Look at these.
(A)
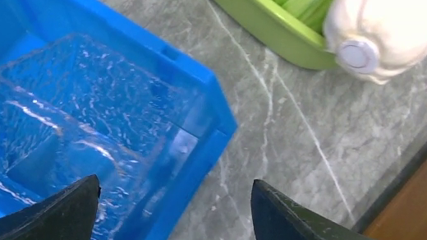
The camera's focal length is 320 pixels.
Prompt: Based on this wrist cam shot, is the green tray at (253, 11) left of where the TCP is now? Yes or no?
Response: no

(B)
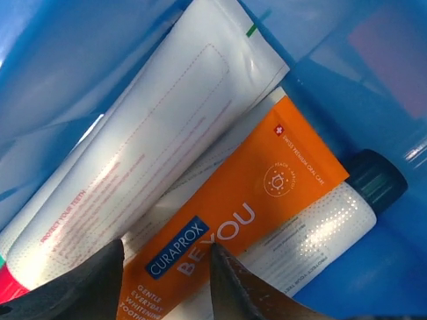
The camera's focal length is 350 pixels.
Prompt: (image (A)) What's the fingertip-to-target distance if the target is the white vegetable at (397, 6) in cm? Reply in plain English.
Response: Distance from the fingertips to the white vegetable at (397, 6): 17.8 cm.

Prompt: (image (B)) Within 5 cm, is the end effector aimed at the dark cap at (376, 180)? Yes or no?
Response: no

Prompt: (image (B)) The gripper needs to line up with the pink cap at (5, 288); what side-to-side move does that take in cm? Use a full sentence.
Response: To be in line with the pink cap at (5, 288), the fingertips should slide 6.9 cm left.

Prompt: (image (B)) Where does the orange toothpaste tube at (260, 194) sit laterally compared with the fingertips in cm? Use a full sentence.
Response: Measured left/right from the fingertips, the orange toothpaste tube at (260, 194) sits 4.0 cm right.

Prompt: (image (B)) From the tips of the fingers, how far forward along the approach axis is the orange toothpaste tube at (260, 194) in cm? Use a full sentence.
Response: Counting only the direction the gripper points, the orange toothpaste tube at (260, 194) is ahead of the jaw tips by 1.7 cm.

